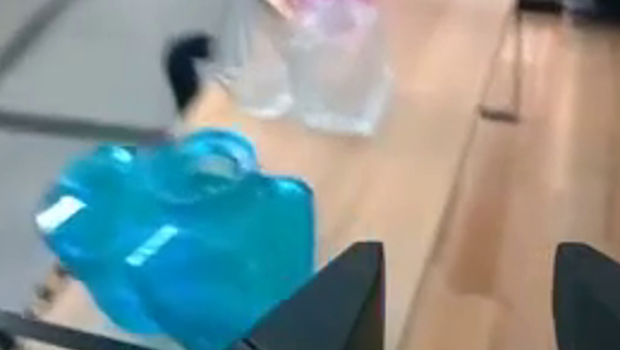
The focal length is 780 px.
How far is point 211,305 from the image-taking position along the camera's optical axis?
350 mm

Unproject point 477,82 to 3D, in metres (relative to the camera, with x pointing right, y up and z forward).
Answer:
(0.118, 0.065, 0.533)

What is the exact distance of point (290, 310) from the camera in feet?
0.27

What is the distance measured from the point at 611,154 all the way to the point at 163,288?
1.504 feet

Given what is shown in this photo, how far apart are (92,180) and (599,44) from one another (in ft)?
1.90

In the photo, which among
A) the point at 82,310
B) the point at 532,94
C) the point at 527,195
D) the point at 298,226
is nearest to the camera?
the point at 298,226

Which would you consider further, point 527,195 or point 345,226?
point 527,195

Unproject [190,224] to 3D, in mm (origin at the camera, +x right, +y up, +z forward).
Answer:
(-49, -20, 336)

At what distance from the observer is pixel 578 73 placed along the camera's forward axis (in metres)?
0.74

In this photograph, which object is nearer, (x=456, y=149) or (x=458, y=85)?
(x=456, y=149)

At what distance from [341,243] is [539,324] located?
0.20m

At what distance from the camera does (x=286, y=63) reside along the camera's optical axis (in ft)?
1.62

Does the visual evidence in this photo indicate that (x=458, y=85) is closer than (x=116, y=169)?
No

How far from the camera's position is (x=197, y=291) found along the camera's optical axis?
1.133ft

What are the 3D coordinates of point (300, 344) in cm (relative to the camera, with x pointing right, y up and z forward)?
(-0.1, -1.6, 7.4)

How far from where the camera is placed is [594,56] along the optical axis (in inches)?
29.88

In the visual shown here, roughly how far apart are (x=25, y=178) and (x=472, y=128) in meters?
1.74

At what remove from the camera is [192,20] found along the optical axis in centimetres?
245.4

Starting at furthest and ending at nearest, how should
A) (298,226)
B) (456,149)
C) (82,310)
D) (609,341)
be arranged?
(456,149) → (82,310) → (298,226) → (609,341)

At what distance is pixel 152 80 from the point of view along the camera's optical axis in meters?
2.26

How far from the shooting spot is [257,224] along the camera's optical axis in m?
0.34

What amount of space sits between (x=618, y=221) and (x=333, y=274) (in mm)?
572

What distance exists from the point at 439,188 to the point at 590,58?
0.38m
